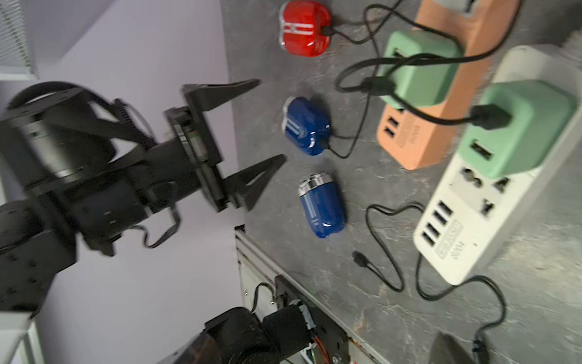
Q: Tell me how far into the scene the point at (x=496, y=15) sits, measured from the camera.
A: It's 19.4 centimeters away.
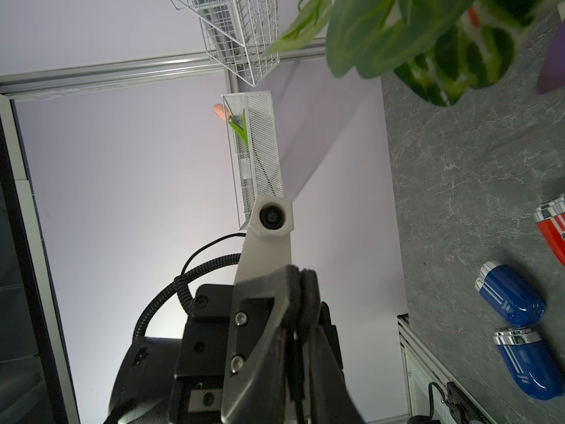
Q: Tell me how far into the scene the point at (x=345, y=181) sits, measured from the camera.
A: It's 65.6 centimeters away.
